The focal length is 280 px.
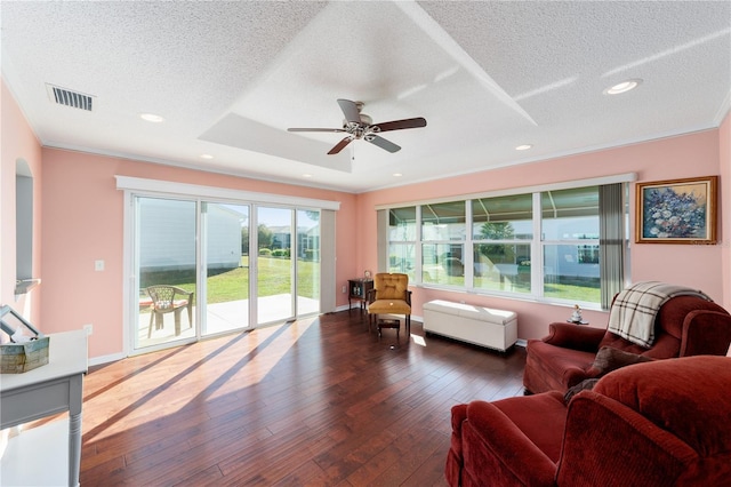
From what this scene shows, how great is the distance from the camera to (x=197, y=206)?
13.5 feet

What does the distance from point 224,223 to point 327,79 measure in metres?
3.01

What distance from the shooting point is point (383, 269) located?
5723mm

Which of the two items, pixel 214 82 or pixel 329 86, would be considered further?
pixel 329 86

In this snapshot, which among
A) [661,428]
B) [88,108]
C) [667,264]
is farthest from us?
[667,264]

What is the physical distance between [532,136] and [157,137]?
13.0ft

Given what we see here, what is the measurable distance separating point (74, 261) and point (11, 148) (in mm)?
1667

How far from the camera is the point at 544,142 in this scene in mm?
3211

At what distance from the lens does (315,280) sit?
5.57 m

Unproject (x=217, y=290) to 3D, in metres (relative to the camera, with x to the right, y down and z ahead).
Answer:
(-2.24, 0.72, 4.31)

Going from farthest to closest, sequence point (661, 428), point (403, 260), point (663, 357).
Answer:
point (403, 260) > point (663, 357) > point (661, 428)

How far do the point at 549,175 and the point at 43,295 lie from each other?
6.07 m

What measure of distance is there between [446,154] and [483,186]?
0.99m

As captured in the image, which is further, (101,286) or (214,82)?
(101,286)

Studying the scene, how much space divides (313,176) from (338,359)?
2.87 m

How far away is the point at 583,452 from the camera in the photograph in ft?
2.89

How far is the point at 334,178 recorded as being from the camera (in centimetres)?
494

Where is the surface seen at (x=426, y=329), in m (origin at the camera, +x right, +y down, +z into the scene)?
(0.93, 1.31, 4.32)

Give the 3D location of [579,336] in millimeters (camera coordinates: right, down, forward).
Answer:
(1914, 832, 2543)

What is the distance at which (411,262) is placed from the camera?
5422 mm

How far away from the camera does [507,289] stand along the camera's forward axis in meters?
4.14

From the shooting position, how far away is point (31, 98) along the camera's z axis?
217 centimetres
